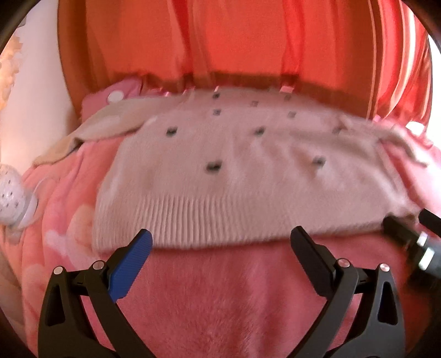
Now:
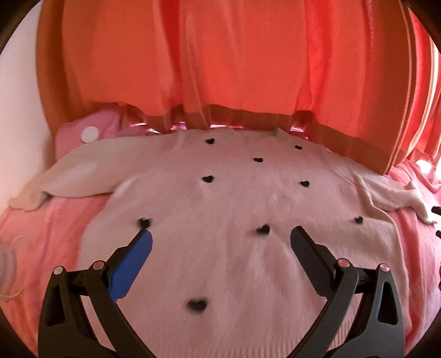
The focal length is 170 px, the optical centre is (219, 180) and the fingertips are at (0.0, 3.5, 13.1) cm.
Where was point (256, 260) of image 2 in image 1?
[256, 146]
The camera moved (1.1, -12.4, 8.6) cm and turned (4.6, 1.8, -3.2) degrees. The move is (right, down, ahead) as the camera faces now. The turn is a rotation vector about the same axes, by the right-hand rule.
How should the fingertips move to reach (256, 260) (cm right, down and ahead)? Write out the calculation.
Same point in image 1: (256, 146)
Lens distortion: too large to triangulate
Depth ≈ 18.0 cm
Right of the camera ≈ 4.4 cm
Down from the camera ≈ 9.3 cm
From the fingertips = (right, down, depth) - fingertips = (4.4, 9.3, 18.0) - (0.0, 3.5, 13.1) = (4.4, 5.8, 4.9) cm
Between the fingers? no
